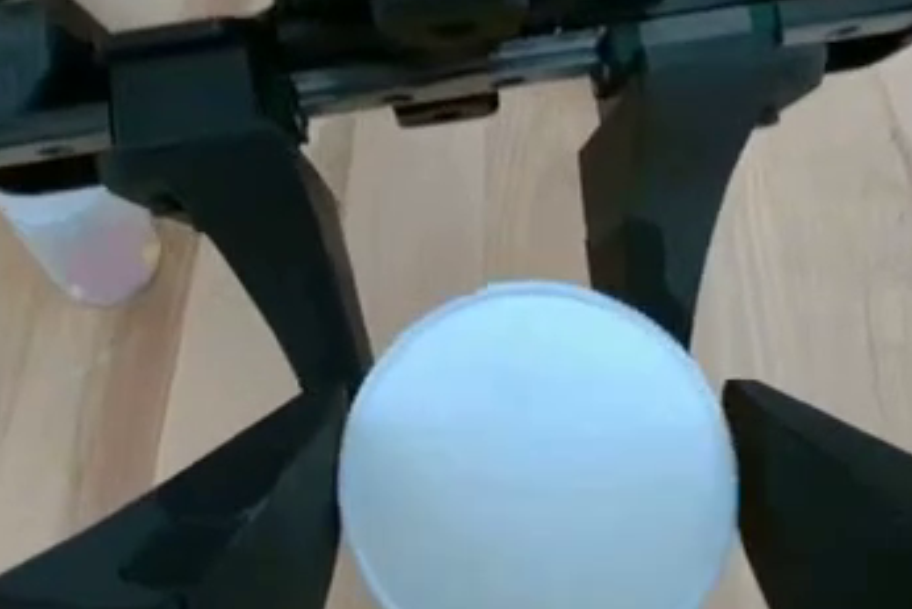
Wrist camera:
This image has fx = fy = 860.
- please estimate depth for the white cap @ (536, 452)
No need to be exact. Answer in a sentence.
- I'd say 10 cm.
